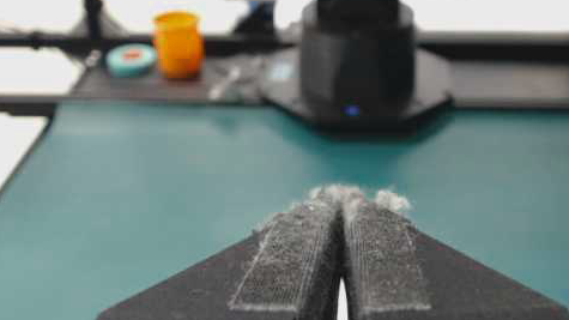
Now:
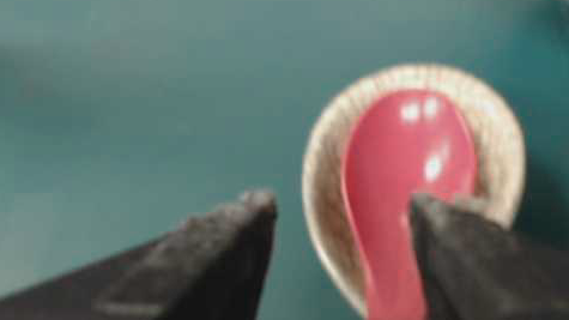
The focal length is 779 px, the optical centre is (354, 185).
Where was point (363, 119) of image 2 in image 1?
out of view
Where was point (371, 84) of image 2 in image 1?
out of view
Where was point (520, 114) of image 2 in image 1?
out of view
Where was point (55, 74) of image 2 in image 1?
out of view
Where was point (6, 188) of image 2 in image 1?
out of view
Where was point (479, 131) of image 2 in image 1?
out of view
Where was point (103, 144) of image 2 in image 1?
out of view
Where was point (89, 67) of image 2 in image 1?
out of view
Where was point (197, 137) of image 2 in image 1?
out of view
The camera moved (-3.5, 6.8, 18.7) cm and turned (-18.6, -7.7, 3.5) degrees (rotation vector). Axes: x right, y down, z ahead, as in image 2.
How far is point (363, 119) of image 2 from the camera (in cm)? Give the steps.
In image 1: out of view, so can't triangulate
Estimated depth ≈ 23.7 cm
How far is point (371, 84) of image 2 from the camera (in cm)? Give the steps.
In image 1: out of view, so can't triangulate
Estimated depth ≈ 24.7 cm
